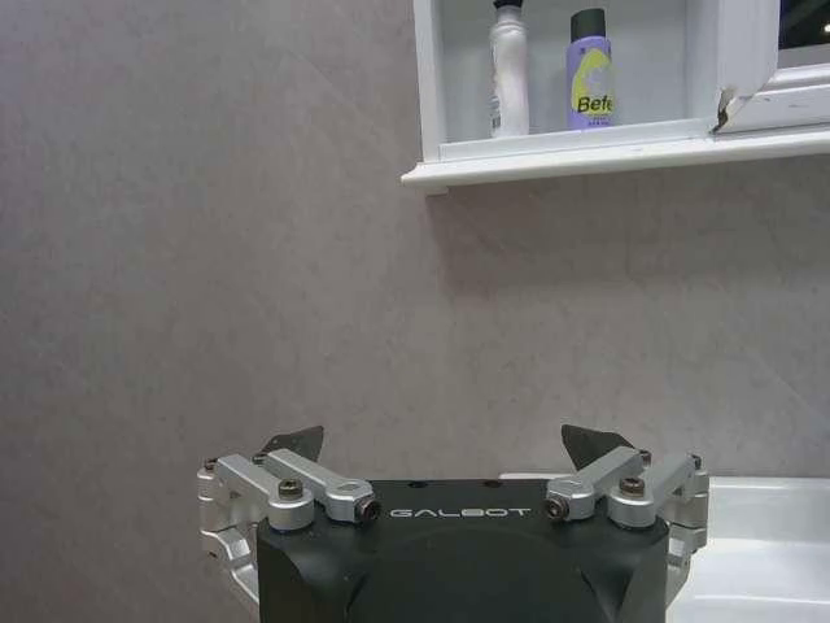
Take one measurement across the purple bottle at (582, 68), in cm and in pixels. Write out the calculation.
Real size ~ 4.3 cm
Edges: (567, 69), (611, 68)
Size in pixels = sqrt((611 - 567)**2 + (69 - 68)**2) = 44 px
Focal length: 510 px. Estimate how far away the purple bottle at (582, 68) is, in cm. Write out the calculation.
Depth = focal length * real size / size in pixels = 510 * 4.3 / 44 = 49.8 cm
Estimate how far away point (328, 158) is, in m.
0.664
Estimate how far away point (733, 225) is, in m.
0.583
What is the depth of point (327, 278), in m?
0.690
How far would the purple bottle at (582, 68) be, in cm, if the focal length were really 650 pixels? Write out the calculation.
Depth = focal length * real size / size in pixels = 650 * 4.3 / 44 = 63.5 cm
